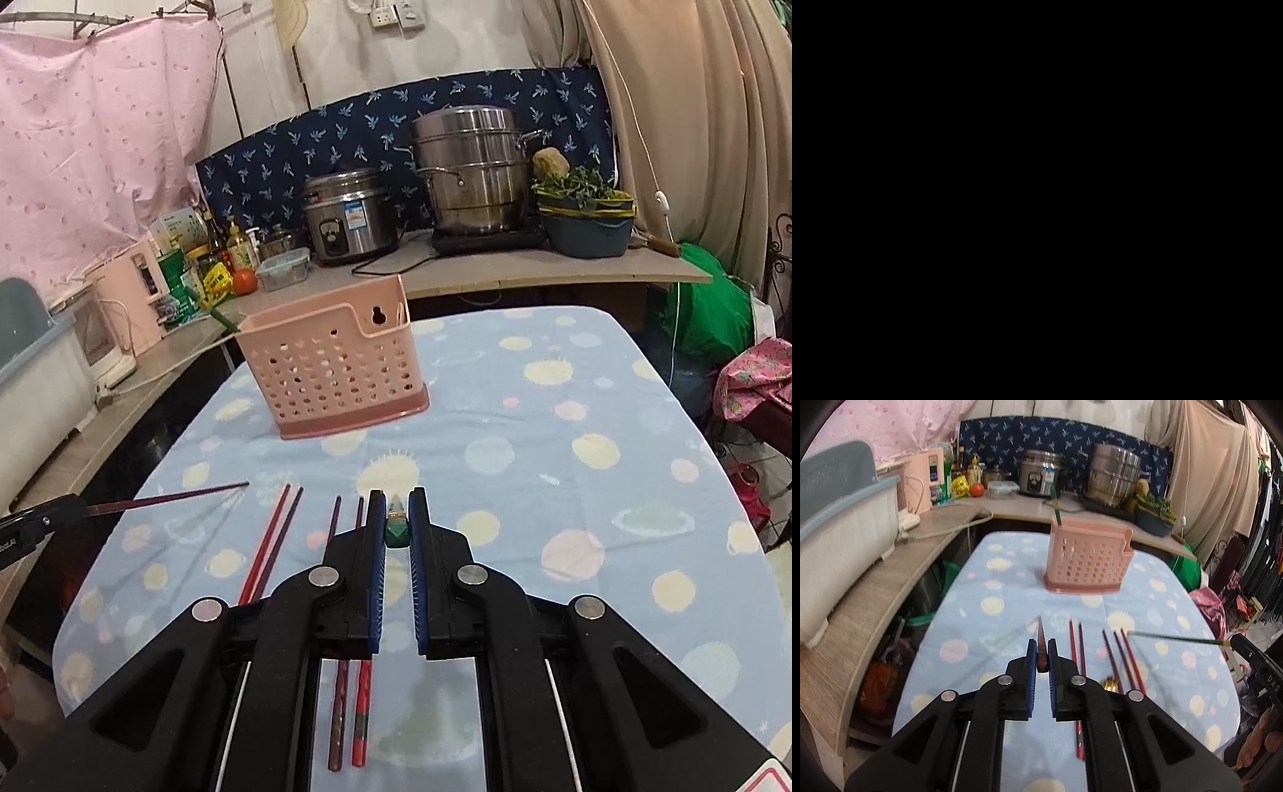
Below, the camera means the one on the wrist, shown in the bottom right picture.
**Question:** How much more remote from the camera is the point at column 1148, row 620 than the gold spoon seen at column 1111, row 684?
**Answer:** The point at column 1148, row 620 is 11.4 cm farther back.

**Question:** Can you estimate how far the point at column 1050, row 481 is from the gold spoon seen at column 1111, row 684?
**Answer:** Close to 90.5 cm.

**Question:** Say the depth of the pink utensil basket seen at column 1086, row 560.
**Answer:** The camera is 34.9 cm from the pink utensil basket seen at column 1086, row 560.

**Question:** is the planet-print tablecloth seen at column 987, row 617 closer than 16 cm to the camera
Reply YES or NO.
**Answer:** NO

